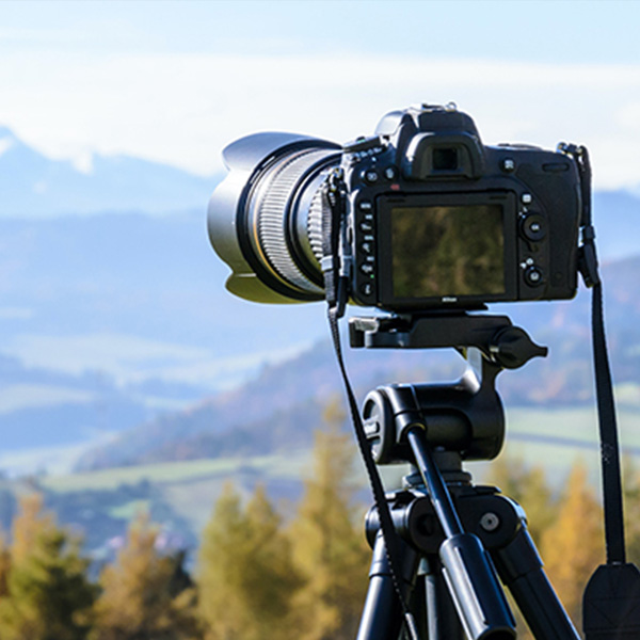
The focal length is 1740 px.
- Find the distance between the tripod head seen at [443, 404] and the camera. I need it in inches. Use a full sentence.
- Measured from the camera, the tripod head seen at [443, 404] is 37.8 inches away.
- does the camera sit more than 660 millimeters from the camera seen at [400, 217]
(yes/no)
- yes
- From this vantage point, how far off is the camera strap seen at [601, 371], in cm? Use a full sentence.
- The distance between the lens and the camera strap seen at [601, 371] is 93.8 centimeters.
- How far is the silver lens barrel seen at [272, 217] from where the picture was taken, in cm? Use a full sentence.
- From where the picture was taken, the silver lens barrel seen at [272, 217] is about 108.0 centimeters away.
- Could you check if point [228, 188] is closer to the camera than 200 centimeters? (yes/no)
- yes
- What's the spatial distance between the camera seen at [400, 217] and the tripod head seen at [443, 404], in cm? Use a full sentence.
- Measured point to point, the camera seen at [400, 217] and the tripod head seen at [443, 404] are 10.9 centimeters apart.
